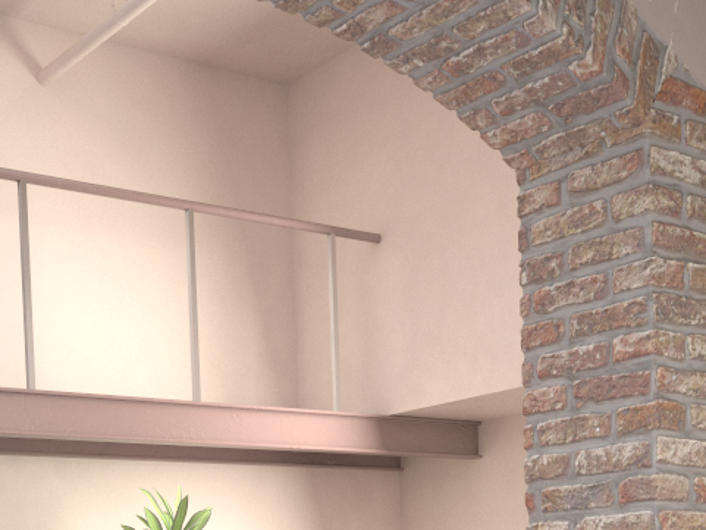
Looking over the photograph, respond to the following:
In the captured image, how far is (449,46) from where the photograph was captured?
3099 millimetres

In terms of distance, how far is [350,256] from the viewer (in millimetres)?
7742

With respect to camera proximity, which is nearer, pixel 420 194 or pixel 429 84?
pixel 429 84

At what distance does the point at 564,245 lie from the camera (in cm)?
325

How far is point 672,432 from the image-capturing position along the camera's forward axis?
300cm

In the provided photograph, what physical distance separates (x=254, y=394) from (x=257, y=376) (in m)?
0.11

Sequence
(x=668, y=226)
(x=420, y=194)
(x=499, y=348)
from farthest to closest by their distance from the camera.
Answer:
(x=420, y=194) → (x=499, y=348) → (x=668, y=226)

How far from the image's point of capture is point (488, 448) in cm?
763

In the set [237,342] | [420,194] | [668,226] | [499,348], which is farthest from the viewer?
[237,342]

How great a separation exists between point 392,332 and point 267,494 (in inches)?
45.8

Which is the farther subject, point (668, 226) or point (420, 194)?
point (420, 194)

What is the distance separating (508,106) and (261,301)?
4850 millimetres

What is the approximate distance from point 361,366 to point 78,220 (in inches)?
66.6

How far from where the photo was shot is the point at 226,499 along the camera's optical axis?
739 centimetres

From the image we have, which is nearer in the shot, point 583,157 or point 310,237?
point 583,157

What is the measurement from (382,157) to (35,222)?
1.87 meters

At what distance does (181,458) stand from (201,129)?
1.89 meters

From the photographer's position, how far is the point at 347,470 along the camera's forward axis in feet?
26.1

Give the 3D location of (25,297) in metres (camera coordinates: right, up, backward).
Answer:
(-1.47, -0.14, -6.16)

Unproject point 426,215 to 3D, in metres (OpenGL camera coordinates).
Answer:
(0.38, 0.24, -7.27)

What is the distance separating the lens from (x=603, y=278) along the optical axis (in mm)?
3132

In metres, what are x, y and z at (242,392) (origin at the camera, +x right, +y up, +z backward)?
(-0.63, -0.71, -7.74)

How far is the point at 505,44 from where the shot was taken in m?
3.05
